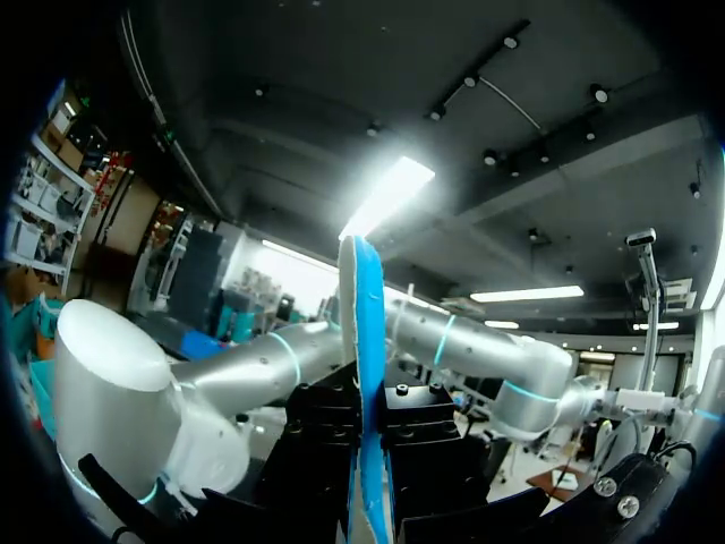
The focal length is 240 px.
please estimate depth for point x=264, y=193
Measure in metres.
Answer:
3.53
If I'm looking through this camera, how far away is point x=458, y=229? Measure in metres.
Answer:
2.62
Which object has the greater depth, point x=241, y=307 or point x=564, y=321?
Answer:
point x=564, y=321
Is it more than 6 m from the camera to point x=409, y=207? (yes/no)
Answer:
no
